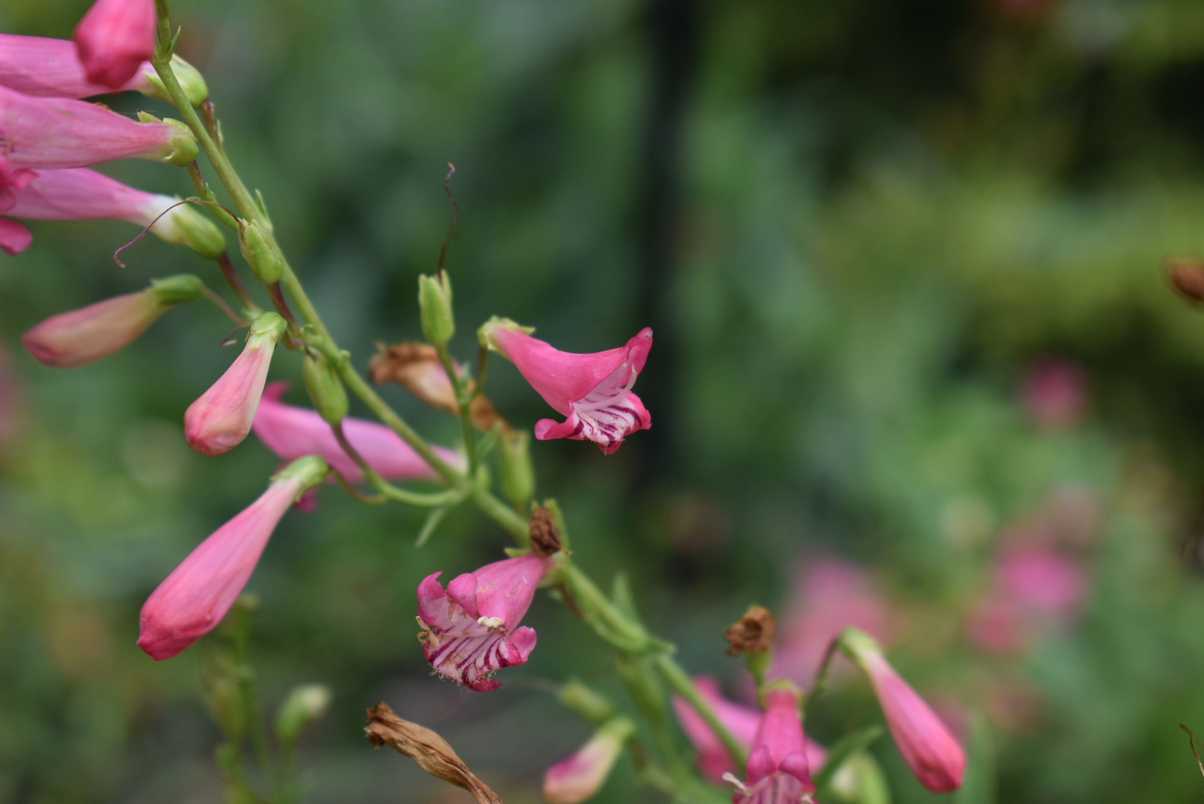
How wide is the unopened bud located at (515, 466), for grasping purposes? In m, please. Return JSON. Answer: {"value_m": 0.004}
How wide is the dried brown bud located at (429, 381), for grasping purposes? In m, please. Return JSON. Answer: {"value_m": 0.006}
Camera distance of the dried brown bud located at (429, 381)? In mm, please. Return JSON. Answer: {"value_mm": 156}
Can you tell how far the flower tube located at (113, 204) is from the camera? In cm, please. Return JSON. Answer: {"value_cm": 14.2}
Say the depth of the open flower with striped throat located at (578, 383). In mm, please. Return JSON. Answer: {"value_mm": 128}
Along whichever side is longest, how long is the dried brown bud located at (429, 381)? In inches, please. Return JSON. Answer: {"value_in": 0.8}
